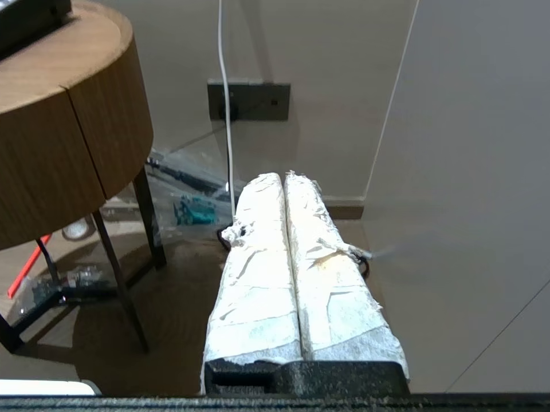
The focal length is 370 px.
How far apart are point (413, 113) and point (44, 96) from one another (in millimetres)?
596

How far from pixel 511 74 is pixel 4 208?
1.868ft

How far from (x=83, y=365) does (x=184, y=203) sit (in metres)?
0.39

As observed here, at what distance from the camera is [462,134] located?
1.759 feet

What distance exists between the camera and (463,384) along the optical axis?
0.53 m

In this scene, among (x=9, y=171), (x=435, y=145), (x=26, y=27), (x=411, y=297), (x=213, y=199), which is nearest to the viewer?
(x=9, y=171)

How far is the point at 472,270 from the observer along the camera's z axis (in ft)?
1.68

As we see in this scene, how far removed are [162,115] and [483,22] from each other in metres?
0.60

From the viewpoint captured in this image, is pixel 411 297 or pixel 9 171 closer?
pixel 9 171

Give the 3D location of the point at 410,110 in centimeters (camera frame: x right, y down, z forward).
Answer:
(25.0, -17.7, 70.4)

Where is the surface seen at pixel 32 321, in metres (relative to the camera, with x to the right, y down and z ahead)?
(-0.511, 0.245, 0.735)

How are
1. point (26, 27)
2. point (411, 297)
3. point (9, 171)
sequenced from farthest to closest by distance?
1. point (411, 297)
2. point (26, 27)
3. point (9, 171)

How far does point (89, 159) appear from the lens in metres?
0.40

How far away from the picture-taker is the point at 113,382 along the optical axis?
688mm

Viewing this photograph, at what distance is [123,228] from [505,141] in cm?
86.8

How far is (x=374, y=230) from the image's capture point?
36.05 inches

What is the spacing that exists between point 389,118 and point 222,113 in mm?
361

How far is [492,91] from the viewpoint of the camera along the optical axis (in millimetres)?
469

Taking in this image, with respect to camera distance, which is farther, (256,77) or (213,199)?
(213,199)

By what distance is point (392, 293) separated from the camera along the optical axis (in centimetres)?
79.6

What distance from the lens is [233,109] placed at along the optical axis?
0.80 metres

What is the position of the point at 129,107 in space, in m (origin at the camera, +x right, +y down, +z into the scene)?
(-0.179, -0.120, 0.437)

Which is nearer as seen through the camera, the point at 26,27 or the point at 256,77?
the point at 26,27
